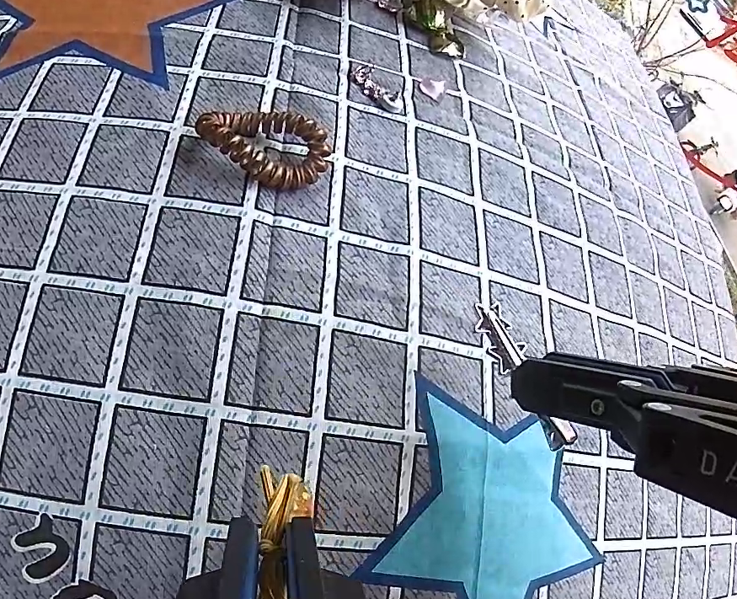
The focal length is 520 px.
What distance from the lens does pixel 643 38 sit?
3.543m

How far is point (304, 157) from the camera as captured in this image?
24.3 cm

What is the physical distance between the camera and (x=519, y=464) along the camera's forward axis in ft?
0.731

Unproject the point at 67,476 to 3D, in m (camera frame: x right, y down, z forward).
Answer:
(-0.103, 0.059, 0.150)

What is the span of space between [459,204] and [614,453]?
15.4 cm

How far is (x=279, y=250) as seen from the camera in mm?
217

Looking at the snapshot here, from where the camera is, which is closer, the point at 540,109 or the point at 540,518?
the point at 540,518

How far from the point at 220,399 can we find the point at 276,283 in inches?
2.14

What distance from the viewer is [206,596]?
3.19 inches

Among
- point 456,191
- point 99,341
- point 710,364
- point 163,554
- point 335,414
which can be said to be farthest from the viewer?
point 710,364

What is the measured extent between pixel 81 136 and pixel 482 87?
0.249 metres

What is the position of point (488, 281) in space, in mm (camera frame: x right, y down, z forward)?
(60, -10, 257)

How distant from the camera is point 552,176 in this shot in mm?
315

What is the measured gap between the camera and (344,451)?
0.634 feet

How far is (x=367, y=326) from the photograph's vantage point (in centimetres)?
21.9

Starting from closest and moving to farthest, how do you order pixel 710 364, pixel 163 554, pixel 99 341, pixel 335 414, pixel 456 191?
pixel 163 554
pixel 99 341
pixel 335 414
pixel 456 191
pixel 710 364

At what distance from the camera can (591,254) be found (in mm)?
302

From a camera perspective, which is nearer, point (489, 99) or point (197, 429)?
point (197, 429)

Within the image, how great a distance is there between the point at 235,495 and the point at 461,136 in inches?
9.05

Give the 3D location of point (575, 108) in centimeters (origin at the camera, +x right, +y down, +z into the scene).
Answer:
(16.7, -15.5, 37.1)

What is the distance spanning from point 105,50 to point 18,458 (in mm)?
211

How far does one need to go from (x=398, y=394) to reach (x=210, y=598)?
5.48 inches

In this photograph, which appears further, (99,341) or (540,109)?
(540,109)
